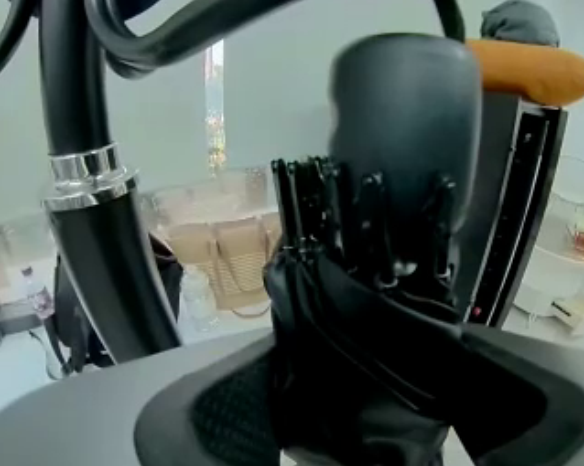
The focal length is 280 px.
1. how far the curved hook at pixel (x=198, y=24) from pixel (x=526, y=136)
Roughly 89.4 cm.
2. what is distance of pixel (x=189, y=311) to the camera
I'd say 73.5 cm.
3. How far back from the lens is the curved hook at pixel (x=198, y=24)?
Its depth is about 6.3 cm.
